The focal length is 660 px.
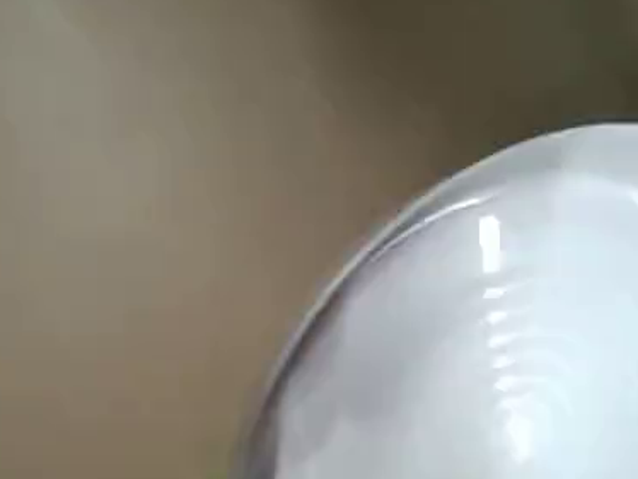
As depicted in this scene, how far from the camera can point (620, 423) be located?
0.193 m

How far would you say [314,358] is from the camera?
0.145 metres

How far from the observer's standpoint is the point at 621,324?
189 millimetres

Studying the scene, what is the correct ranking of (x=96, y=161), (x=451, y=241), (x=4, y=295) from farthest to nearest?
(x=4, y=295), (x=96, y=161), (x=451, y=241)

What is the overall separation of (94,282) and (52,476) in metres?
0.178

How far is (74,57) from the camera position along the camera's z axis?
0.320 m

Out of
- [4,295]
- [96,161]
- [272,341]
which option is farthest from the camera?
[272,341]

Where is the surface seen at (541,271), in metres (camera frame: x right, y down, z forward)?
(0.058, 0.009, 0.177)

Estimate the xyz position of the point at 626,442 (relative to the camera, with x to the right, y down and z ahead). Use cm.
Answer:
(9.0, 6.0, 19.6)

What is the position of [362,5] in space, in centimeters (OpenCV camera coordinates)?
(2.0, -11.1, 33.2)

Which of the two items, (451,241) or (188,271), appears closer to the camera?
(451,241)

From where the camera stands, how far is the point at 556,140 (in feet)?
0.567

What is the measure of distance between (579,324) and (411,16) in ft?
0.673

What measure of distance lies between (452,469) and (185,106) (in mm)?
237

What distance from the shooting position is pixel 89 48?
12.58 inches

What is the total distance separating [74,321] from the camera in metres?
0.394

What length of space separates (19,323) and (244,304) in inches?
5.45

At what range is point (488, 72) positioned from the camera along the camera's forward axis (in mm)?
360

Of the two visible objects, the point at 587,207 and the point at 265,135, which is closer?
the point at 587,207

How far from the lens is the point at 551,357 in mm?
181

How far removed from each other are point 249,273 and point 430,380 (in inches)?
9.64

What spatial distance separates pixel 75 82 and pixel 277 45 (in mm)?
100

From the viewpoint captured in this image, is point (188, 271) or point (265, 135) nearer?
point (265, 135)
